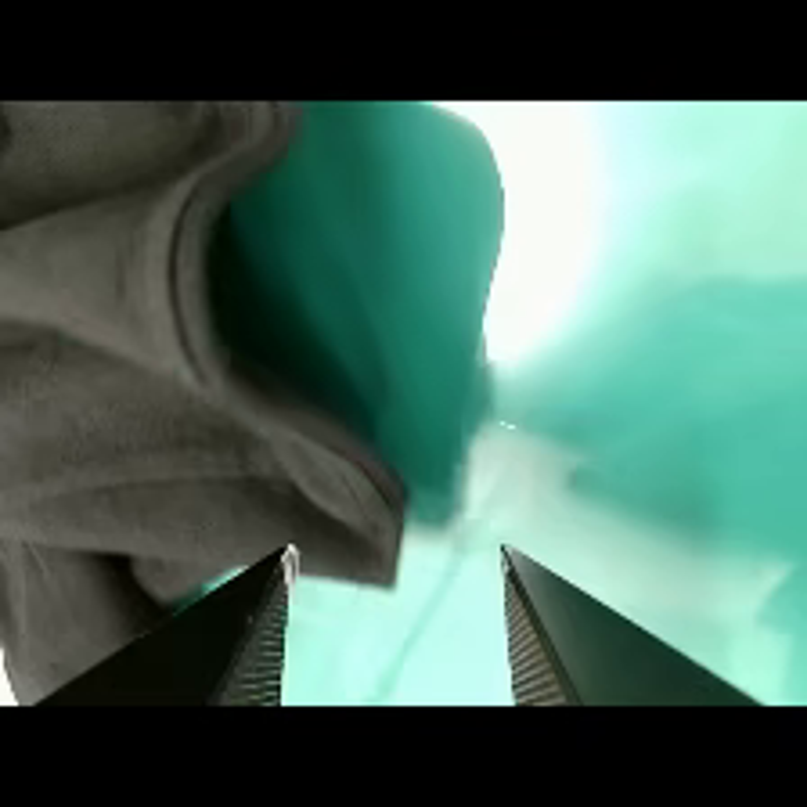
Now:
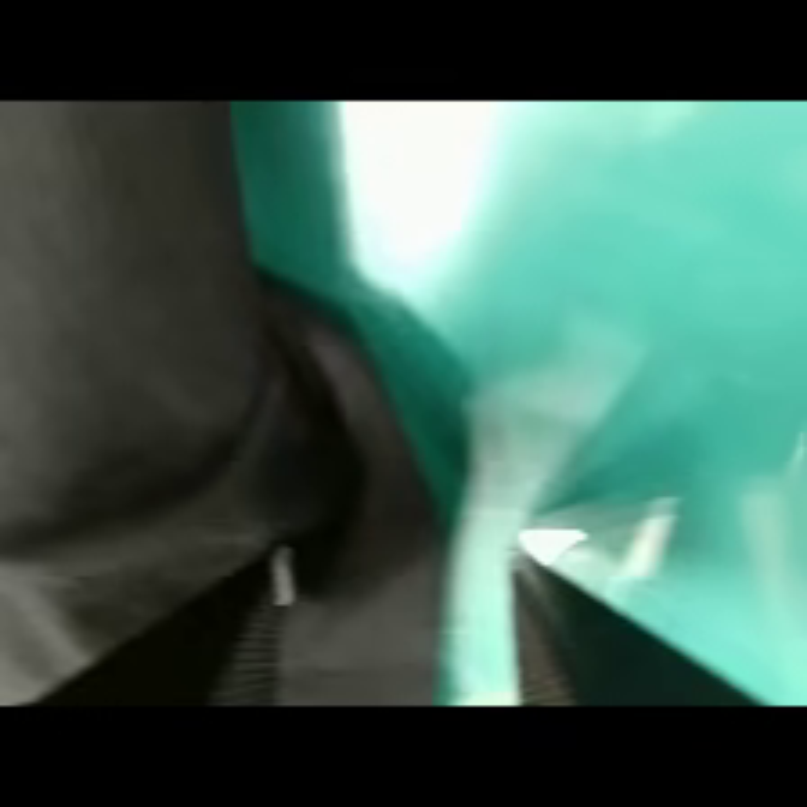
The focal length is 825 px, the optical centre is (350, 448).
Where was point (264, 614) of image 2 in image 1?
on the gripper
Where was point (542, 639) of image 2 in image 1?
on the gripper
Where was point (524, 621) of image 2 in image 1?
on the gripper
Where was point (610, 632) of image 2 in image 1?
on the gripper
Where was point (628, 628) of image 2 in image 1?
on the gripper
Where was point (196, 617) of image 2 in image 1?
on the gripper
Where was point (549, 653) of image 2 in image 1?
on the gripper
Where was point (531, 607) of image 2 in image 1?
on the gripper
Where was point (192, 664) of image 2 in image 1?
on the gripper
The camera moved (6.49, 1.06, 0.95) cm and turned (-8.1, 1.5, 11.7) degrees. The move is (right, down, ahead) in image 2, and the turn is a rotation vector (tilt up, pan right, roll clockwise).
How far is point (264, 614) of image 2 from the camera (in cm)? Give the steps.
In image 1: it moves with the camera, so can't triangulate
Depth ≈ 14.4 cm
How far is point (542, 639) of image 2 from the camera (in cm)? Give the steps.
In image 1: it moves with the camera, so can't triangulate
Depth ≈ 13.4 cm
